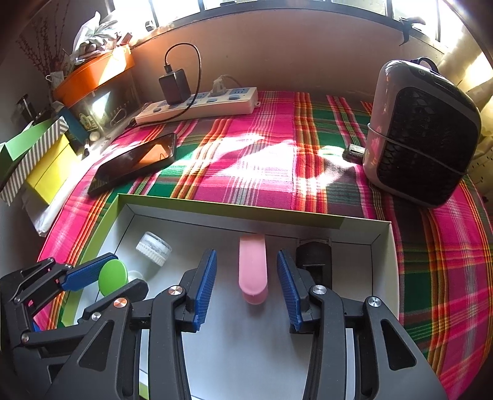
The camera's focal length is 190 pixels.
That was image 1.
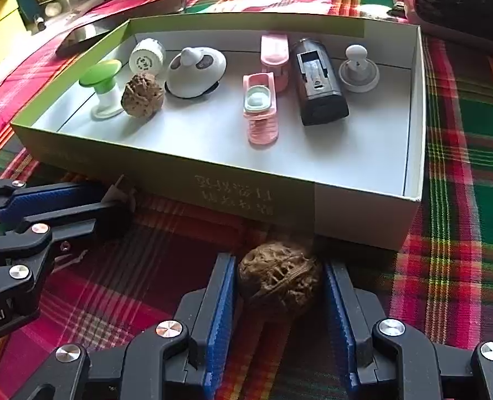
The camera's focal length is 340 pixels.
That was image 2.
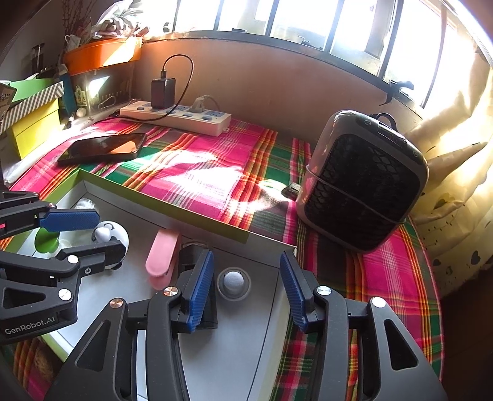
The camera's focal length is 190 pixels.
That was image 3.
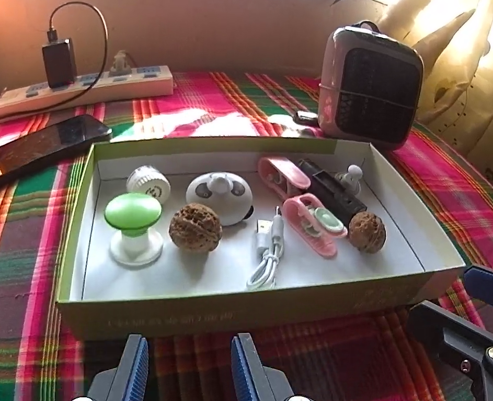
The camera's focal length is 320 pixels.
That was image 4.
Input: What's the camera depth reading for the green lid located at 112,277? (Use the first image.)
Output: 0.112 m
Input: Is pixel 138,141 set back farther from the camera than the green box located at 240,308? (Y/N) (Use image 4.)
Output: Y
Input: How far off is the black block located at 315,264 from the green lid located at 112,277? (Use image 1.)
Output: 0.146 m
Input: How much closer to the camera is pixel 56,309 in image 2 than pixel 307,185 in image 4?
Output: 0.091 m
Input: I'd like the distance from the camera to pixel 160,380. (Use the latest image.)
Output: 0.131 m
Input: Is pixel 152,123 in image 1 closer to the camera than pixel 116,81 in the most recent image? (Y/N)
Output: Y
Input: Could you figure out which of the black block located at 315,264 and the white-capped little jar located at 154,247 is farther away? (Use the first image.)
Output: the white-capped little jar
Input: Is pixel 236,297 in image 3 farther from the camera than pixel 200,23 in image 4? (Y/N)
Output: N
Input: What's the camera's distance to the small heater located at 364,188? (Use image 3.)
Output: 0.145 m
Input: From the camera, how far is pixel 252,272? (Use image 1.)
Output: 0.112 m
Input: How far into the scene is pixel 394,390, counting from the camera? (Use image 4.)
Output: 0.143 m
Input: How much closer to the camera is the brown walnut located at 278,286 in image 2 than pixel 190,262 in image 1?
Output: 0.041 m
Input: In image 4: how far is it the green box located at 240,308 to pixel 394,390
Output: 0.101 m
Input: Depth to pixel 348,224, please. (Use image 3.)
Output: 0.168 m
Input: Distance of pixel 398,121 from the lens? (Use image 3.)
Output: 0.300 m
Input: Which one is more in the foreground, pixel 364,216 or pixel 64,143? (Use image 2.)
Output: pixel 364,216
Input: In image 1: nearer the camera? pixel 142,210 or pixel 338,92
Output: pixel 142,210
